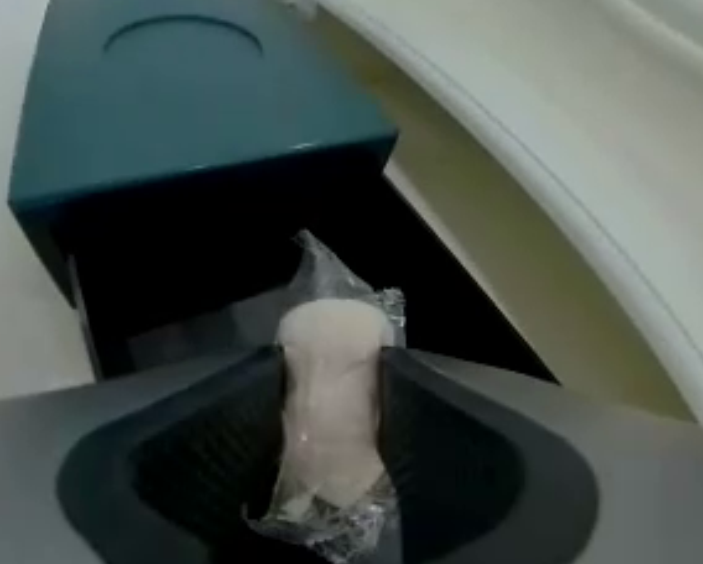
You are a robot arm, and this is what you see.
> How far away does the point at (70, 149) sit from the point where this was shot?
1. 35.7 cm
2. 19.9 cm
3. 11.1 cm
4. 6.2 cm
3
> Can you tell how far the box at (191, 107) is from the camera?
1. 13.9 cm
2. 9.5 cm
1
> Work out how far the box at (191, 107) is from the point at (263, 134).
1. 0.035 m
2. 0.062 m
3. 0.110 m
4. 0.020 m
1
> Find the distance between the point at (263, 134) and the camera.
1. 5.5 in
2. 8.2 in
1
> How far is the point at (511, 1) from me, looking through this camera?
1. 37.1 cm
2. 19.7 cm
2
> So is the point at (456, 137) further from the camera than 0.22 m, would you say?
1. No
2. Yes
1
